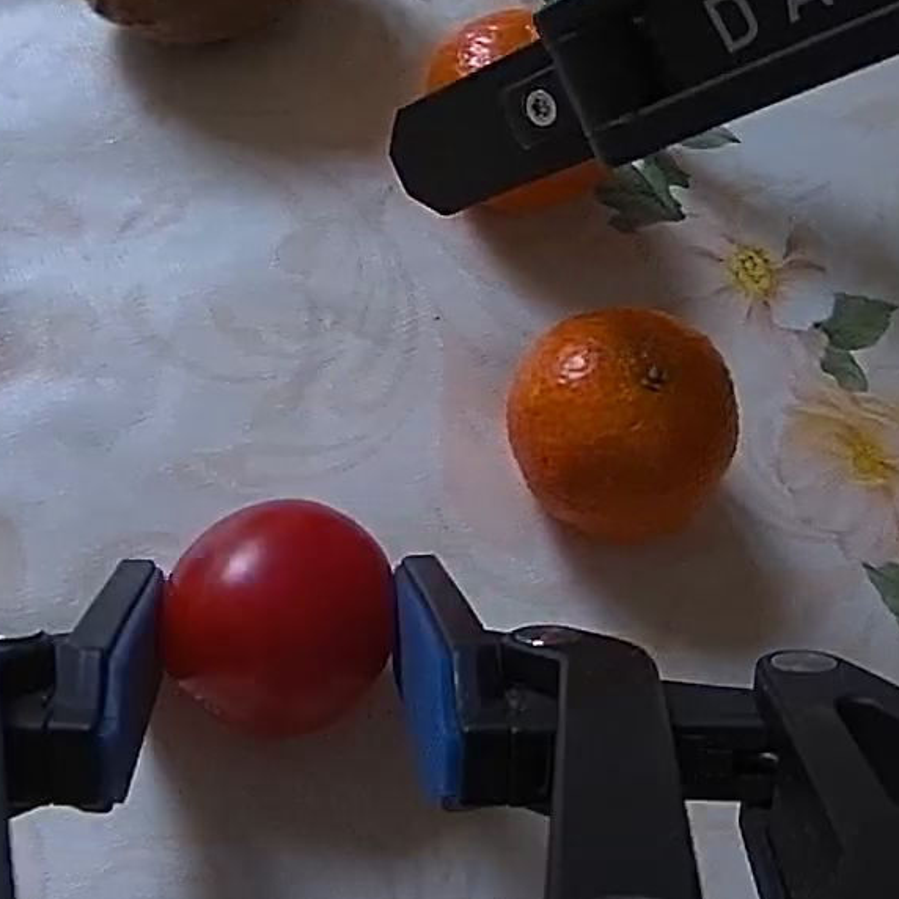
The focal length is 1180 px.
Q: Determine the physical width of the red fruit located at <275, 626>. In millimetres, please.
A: 28 millimetres.
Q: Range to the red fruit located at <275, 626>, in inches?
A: 5.3 inches.
